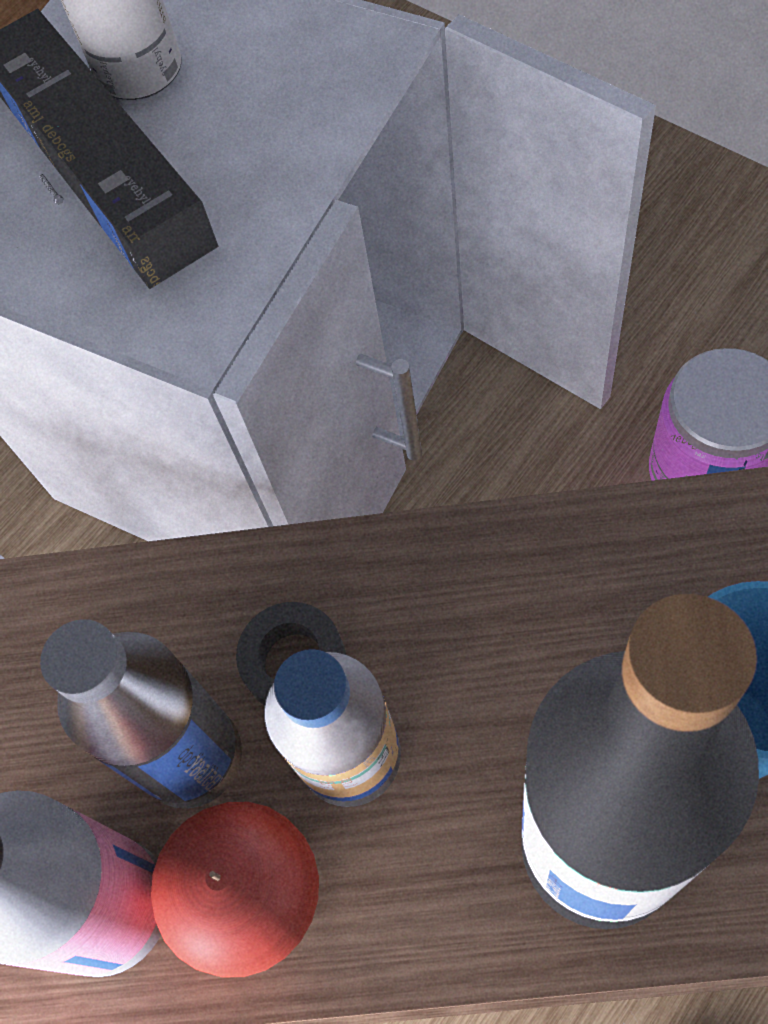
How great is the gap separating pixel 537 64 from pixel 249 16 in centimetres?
18.0

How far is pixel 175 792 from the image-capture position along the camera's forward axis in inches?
20.93

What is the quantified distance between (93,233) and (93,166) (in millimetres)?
42

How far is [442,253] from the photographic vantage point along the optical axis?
85.1 centimetres

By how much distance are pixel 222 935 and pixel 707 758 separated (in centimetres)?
25.1

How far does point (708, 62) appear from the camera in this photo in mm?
2174

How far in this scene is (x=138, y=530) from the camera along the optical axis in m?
0.870

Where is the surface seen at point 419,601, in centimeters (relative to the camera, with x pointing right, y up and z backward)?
(1.9, -4.8, -60.2)

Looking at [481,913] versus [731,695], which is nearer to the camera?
[731,695]

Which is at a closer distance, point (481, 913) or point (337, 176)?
point (481, 913)

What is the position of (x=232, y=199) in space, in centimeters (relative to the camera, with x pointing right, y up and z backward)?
(-8.4, 17.3, -61.6)

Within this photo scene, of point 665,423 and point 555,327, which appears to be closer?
point 665,423

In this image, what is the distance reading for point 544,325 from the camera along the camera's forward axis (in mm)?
847

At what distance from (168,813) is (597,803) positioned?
29.3 cm

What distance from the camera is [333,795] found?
0.534 meters

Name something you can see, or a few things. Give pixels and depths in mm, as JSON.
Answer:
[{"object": "jar", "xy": [713, 416], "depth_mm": 758}]

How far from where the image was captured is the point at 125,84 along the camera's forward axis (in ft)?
2.102

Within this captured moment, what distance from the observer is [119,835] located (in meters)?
0.514
